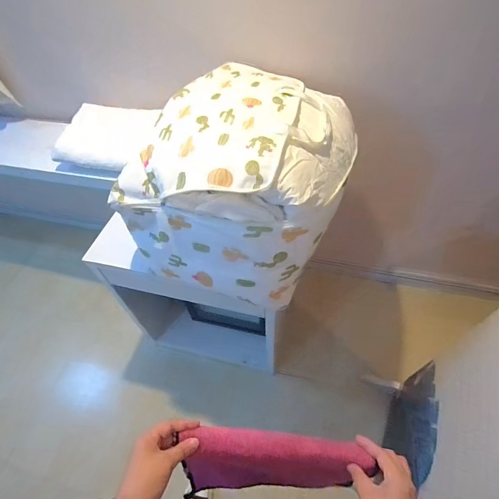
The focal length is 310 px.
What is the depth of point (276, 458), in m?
0.468
